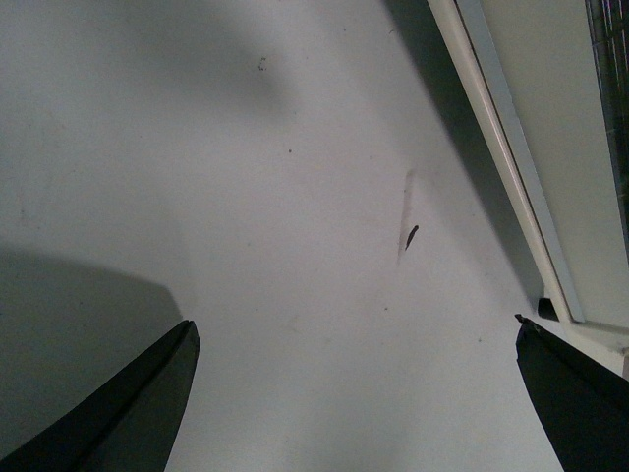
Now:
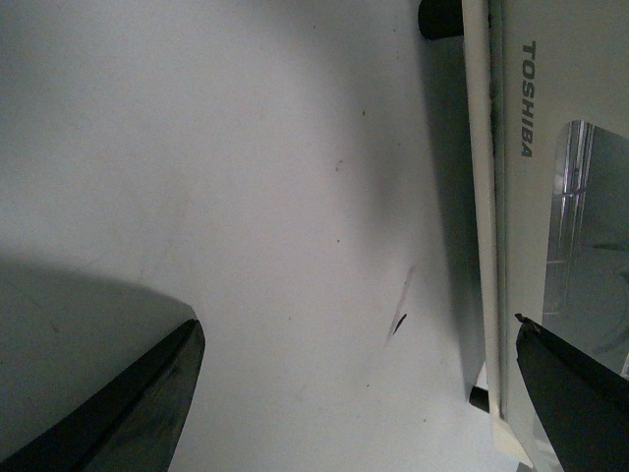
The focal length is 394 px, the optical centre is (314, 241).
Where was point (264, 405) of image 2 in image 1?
[247, 340]
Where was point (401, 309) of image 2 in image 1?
[408, 220]
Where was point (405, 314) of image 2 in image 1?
[416, 225]
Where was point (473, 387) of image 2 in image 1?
[540, 299]
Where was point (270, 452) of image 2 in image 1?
[273, 389]
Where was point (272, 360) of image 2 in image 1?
[241, 291]
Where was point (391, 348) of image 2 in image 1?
[407, 265]
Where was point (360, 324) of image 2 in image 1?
[352, 241]
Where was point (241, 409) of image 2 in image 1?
[216, 347]
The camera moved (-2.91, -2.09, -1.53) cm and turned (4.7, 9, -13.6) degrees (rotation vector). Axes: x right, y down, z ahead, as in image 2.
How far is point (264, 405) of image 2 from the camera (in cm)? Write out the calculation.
Same point in image 1: (247, 340)
Lens distortion: small
With the camera's turn undone = (247, 340) rotated by (-4.7, -9, 13.6) degrees = (152, 353)
Disparity in x = 152 - 264 = -112 px
Pixels from centre = 152 - 314 = -162 px
Depth = (focal length × move right - pixels from centre × move ahead) / disparity = (394 × (-2.91) - (-162) × (-1.53)) / (-112) = (-1146.54 - 247.86) / (-112) = -1394.4 / (-112) = 12.5 cm
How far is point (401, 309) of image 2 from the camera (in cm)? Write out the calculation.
Same point in image 1: (408, 220)
Lens distortion: small
With the camera's turn undone = (408, 220) rotated by (-4.7, -9, 13.6) degrees = (343, 267)
Disparity in x = 343 - 401 = -58 px
Pixels from centre = 343 - 314 = 29 px
Depth = (focal length × move right - pixels from centre × move ahead) / disparity = (394 × (-2.91) - 29 × (-1.53)) / (-58) = (-1146.54 - (-44.37)) / (-58) = -1102.17 / (-58) = 19.0 cm
